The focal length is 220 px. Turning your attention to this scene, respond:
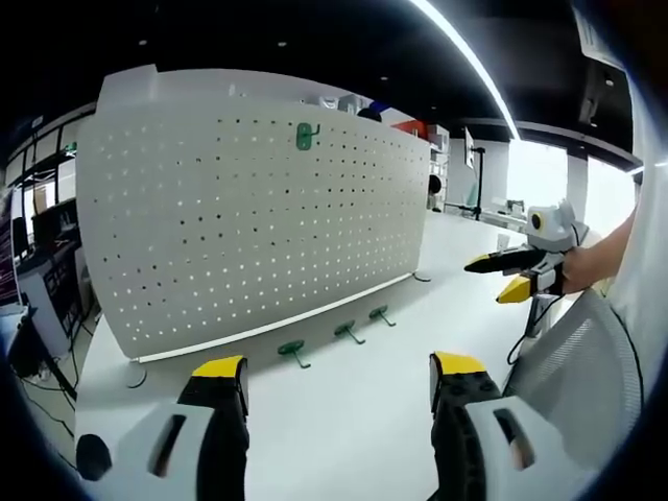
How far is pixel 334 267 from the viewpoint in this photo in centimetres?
41.5

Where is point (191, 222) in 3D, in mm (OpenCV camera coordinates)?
(-188, -42, 240)

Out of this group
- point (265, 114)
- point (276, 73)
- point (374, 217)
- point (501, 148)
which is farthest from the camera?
point (501, 148)

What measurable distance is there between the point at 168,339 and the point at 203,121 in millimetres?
317

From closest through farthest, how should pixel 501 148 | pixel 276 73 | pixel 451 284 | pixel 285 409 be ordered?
1. pixel 285 409
2. pixel 451 284
3. pixel 276 73
4. pixel 501 148

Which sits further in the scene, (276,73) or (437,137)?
(437,137)

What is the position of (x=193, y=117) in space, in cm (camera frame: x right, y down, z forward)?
(-18.0, -17.3, 19.4)

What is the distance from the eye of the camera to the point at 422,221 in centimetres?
56.4

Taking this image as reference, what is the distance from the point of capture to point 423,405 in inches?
8.65

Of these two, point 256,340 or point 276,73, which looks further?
point 276,73

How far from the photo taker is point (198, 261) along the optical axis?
25.9 centimetres

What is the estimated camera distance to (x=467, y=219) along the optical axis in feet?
5.687

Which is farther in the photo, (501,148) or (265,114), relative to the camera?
(501,148)

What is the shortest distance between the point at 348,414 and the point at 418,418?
0.285 ft

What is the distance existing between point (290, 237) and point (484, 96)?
458.0 cm

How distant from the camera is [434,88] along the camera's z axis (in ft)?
8.852

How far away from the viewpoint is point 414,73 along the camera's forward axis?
2.344 metres

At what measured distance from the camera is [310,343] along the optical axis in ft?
1.111

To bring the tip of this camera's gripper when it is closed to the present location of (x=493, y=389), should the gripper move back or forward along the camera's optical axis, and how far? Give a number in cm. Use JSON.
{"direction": "back", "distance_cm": 6.6}

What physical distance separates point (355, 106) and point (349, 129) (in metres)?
2.752

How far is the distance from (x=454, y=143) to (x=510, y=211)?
256.3 cm

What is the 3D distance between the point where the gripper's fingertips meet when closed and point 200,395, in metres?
0.081

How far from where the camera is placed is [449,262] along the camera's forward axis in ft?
2.329

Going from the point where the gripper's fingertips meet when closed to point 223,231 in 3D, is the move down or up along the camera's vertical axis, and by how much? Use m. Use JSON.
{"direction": "up", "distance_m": 0.083}

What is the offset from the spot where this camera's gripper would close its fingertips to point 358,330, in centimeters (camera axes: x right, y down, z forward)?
(4.1, 8.4, 25.3)

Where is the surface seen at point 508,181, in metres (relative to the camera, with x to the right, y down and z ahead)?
(4.203, -1.805, 3.951)

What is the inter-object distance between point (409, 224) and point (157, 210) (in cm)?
52.2
